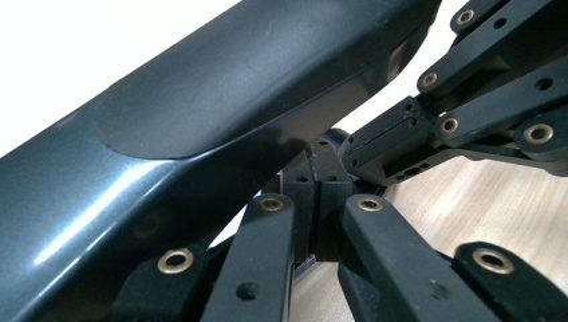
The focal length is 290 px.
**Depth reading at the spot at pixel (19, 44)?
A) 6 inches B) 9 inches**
B) 9 inches

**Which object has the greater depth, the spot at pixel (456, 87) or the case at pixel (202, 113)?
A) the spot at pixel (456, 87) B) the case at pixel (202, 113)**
A) the spot at pixel (456, 87)

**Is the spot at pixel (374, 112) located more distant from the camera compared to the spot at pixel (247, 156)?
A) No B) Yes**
B) Yes

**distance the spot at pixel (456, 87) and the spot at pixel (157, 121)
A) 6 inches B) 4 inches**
B) 4 inches

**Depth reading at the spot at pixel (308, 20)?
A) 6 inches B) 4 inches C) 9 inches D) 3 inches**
D) 3 inches

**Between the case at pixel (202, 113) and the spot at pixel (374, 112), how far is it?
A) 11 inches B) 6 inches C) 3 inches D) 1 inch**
B) 6 inches

